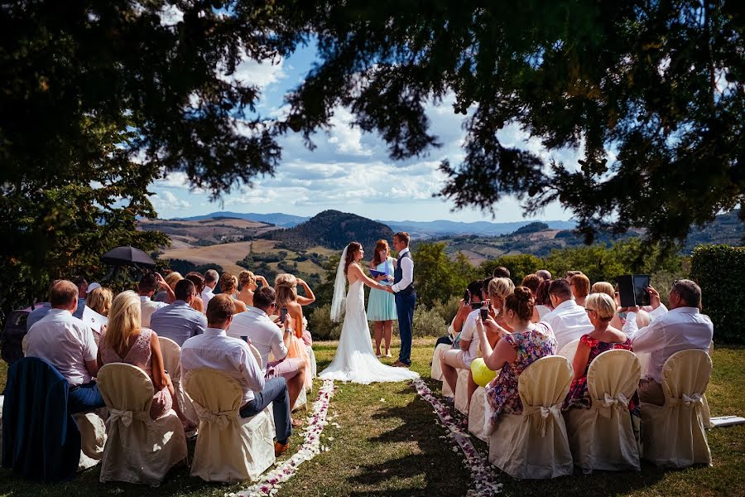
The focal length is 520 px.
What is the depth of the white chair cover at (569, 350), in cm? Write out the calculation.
Endpoints: (577, 338), (569, 363)
Actual span ~ 27.3 cm
Span in pixels = sqrt((577 - 569)**2 + (363 - 338)**2) = 26 px
Distance = focal length * actual span / span in pixels = 520 * 27.3 / 26 = 546.0 cm
